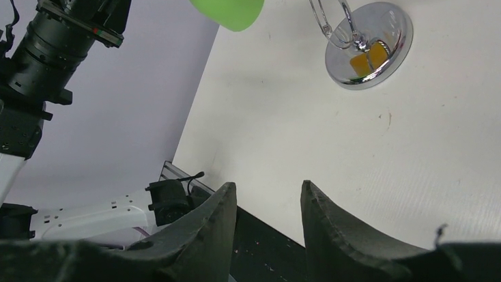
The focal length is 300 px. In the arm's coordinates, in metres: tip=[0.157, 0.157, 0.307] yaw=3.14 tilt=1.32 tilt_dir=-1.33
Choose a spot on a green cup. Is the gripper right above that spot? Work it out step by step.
Green cup: at (229, 3)
Spot straight below the gripper: (444, 225)
Gap right in the picture ~ -0.127 m
Gap up in the picture ~ 0.259 m
Picture right, in the arm's axes = (cos(yaw), sin(yaw)) = (cos(3.14), sin(3.14)) = (-1.000, 0.002)
Picture up, in the arm's axes = (-sin(yaw), cos(yaw)) = (-0.002, -1.000)
Move = gap right * picture right + gap up * picture up = -0.127 * (-1.000, 0.002) + 0.259 * (-0.002, -1.000) = (0.126, -0.259) m
New position = tip + move = (0.157, 0.157) + (0.126, -0.259) = (0.283, -0.102) m
Distance to move = sqrt(0.126**2 + (-0.259)**2) = 0.288 m
Lined up (within 0.02 m)? 0.288 >= 0.02, so no
